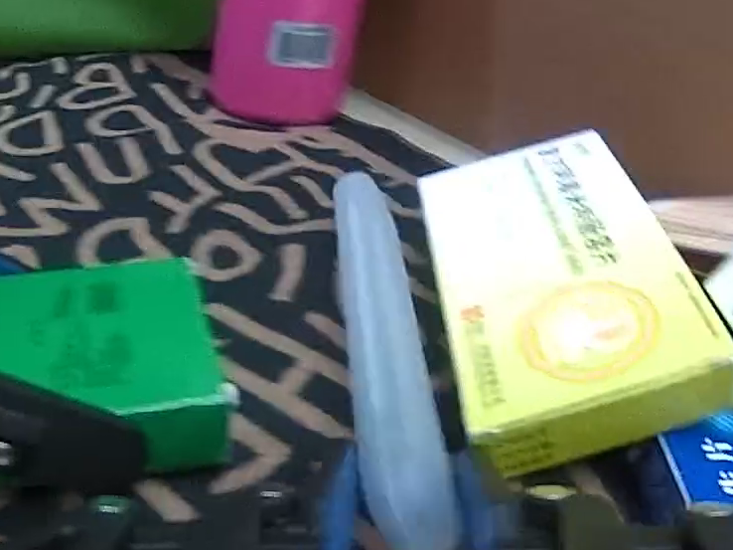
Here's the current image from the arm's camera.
Should the operator aim the camera further left or right to frame the lime-green cardboard box @ x=586, y=337 in the middle?
Options: right | left
Answer:
right
If the lime-green cardboard box @ x=586, y=337 were slid sideways to the nearer side edge of the photo, which edge would it reach, right or left?
Options: left | right
Answer:
right
